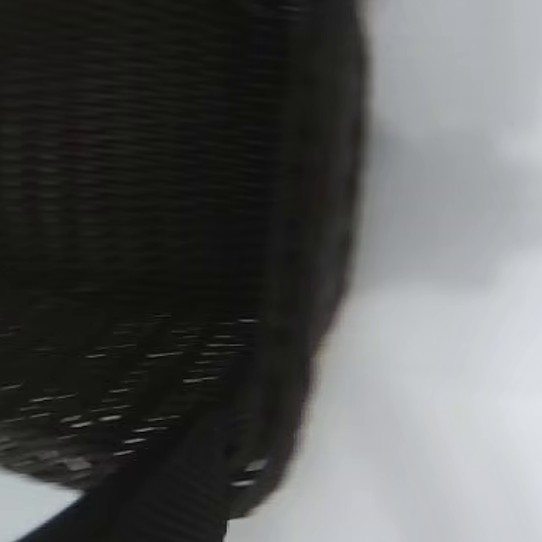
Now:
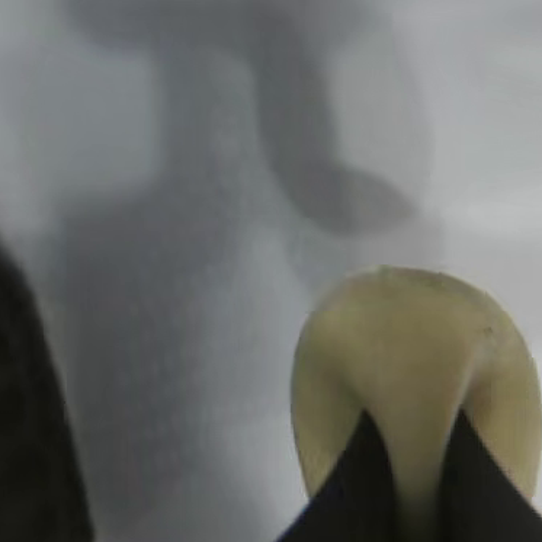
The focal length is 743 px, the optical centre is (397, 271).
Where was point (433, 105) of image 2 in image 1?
out of view
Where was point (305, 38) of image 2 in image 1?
out of view
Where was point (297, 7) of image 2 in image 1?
out of view
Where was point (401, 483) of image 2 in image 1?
on the gripper
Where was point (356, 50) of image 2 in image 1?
out of view
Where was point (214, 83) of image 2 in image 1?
out of view
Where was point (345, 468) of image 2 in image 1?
on the gripper
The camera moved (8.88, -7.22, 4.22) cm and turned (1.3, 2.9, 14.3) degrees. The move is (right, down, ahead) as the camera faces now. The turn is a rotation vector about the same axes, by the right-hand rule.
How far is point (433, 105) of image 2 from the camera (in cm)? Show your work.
Same point in image 1: out of view, so can't triangulate
Depth ≈ 21.9 cm
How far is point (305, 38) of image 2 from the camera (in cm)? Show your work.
Same point in image 1: out of view, so can't triangulate
Depth ≈ 22.4 cm
